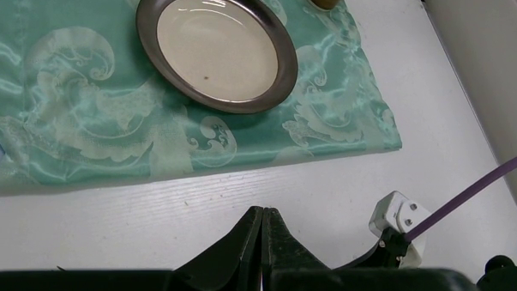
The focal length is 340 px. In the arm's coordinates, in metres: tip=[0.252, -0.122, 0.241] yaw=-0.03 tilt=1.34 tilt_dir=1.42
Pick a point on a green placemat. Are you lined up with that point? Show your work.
Green placemat: at (88, 113)
Where the gripper would land if lowered straight down: (168, 277)
Offset right in the image: about -0.104 m
Offset up in the image: about 0.161 m
Image right, in the arm's axes = (cos(yaw), sin(yaw)) = (cos(-0.03), sin(-0.03)) = (1.000, -0.030)
Image up, in the arm's axes = (-sin(yaw), cos(yaw)) = (0.030, 1.000)
Move = offset right * image right + offset up * image up = -0.104 * (1.000, -0.030) + 0.161 * (0.030, 1.000) = (-0.099, 0.164) m
Goal = tip + move = (0.252, -0.122) + (-0.099, 0.164) = (0.153, 0.042) m
Distance to move = sqrt((-0.099)^2 + 0.164^2) = 0.192 m
Lined up (within 0.02 m)? 0.192 >= 0.02, so no
